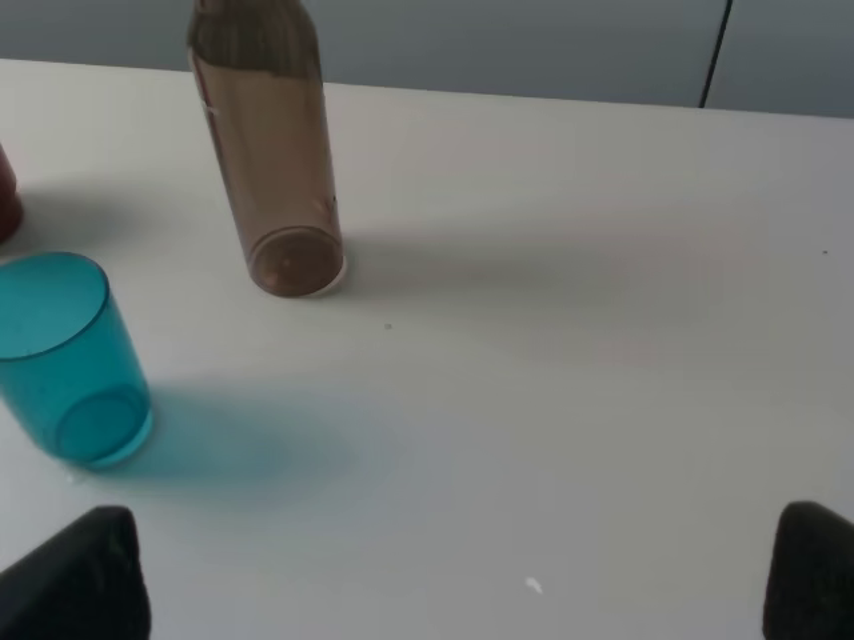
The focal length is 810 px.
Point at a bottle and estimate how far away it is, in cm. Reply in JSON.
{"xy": [254, 47], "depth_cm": 38.8}
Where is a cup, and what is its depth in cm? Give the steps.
Location: (72, 383)
Edges: (26, 259), (101, 467)
Size in the image = √((101 − 26)² + (467 − 259)²) = 221 px
True size ≈ 11.2 cm
Distance from the camera = focal length × true size / size in the image = 810 × 11.2 / 221 = 41.0 cm
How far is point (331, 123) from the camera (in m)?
0.641
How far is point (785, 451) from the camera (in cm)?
43.8
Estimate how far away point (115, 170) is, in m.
0.596
